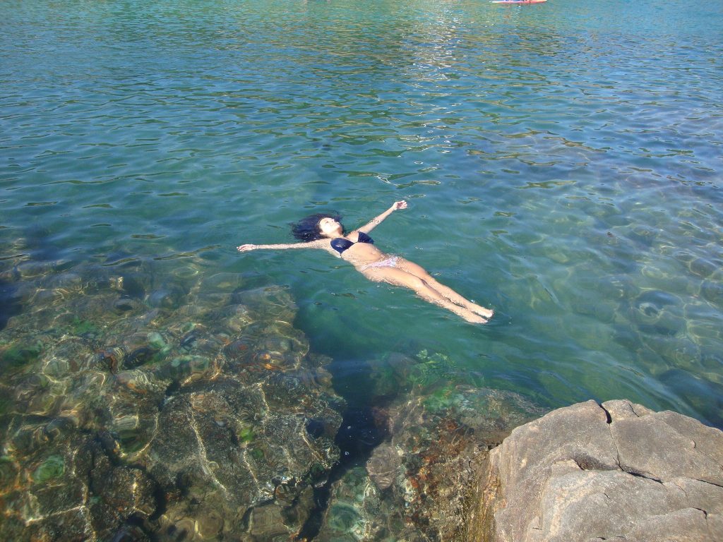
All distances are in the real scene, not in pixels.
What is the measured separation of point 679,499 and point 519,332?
140 inches

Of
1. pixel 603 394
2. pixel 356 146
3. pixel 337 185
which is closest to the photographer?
pixel 603 394

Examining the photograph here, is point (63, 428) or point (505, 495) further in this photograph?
point (63, 428)

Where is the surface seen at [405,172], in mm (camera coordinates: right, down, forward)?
(971, -2167, 10984)

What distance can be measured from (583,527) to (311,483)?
2.57 meters

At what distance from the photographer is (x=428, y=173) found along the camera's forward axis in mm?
10938

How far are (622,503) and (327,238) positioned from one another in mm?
6034

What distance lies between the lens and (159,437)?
201 inches

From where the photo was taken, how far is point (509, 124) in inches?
548

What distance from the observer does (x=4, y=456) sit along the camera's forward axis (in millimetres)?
4738

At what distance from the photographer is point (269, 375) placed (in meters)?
5.90

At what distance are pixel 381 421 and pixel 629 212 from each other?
670cm

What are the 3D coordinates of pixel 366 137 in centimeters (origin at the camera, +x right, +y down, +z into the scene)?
(12, -345, 1293)

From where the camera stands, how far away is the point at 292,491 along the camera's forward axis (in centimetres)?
464

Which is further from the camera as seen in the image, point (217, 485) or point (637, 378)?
point (637, 378)

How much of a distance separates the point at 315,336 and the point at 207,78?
14.5m

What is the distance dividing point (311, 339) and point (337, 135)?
7927 mm

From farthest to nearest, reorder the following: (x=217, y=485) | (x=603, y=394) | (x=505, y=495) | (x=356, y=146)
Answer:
(x=356, y=146) → (x=603, y=394) → (x=217, y=485) → (x=505, y=495)

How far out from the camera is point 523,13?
35938 mm

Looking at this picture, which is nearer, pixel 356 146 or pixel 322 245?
pixel 322 245

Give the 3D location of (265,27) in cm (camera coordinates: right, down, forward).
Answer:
(-553, -1397, 2867)

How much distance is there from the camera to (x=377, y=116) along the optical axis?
571 inches

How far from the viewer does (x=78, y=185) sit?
10.2 metres
